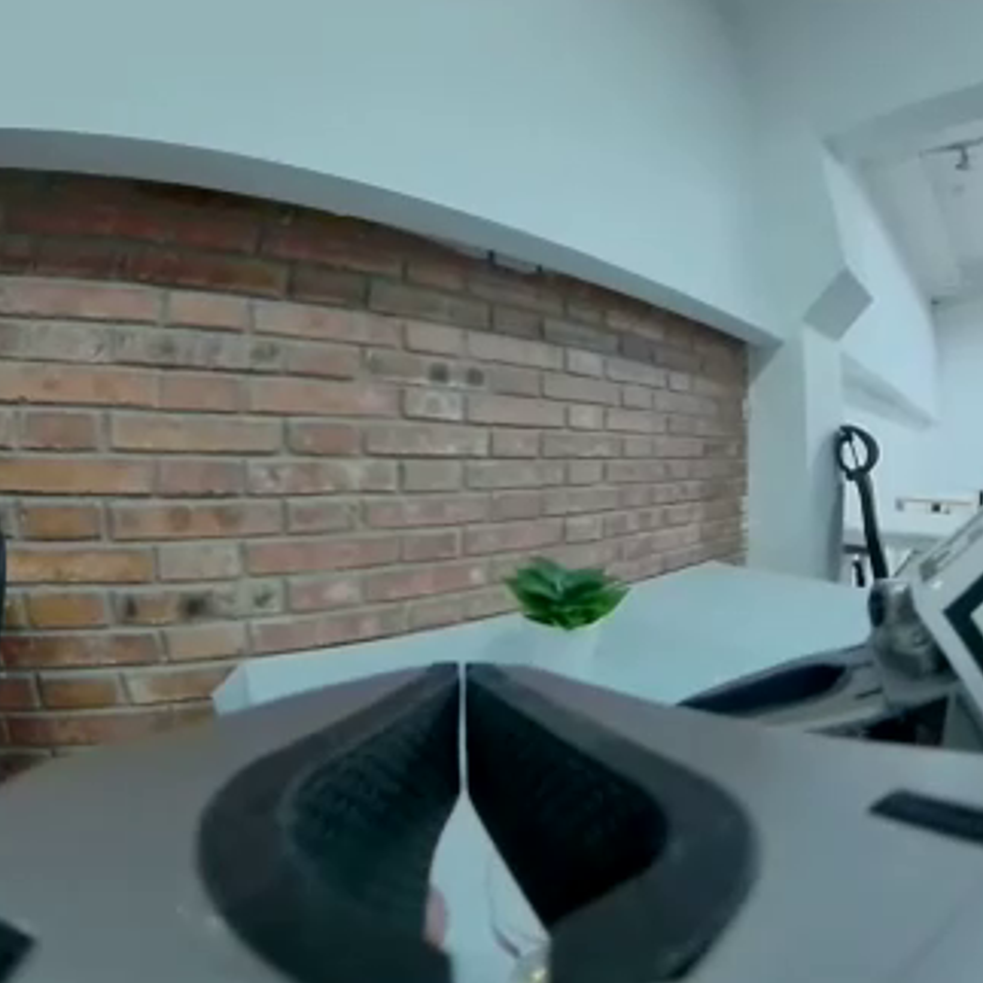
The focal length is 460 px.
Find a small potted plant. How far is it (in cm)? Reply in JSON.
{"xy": [561, 601], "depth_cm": 54.9}
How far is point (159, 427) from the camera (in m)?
0.543
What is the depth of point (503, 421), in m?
0.843
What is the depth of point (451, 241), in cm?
79.0
